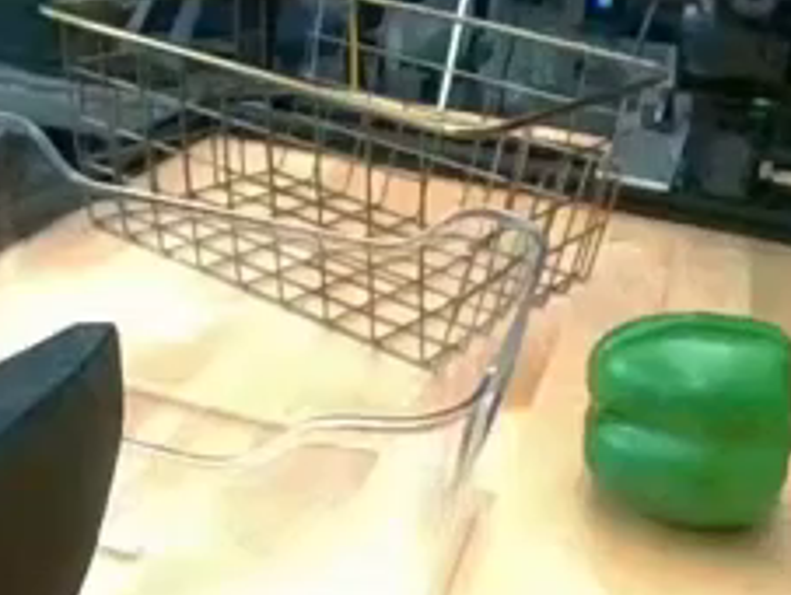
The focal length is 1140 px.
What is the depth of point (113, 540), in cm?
38.4
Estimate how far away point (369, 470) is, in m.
0.441
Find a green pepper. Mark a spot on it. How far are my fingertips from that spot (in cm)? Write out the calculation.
Where the fingertips would meet: pixel (504, 377), depth ≈ 11.0 cm
Green pepper: pixel (694, 435), depth ≈ 40.5 cm
Ahead = object depth - fingertip depth = 40.5 - 11.0 = 29.5 cm
Right of the fingertips ≈ 9.5 cm
Down from the fingertips ≈ 7.3 cm
Straight-line distance = sqrt(ahead^2 + right^2 + down^2) = sqrt(29.5^2 + 9.5^2 + 7.3^2) = 31.8 cm
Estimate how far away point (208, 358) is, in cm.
51.1
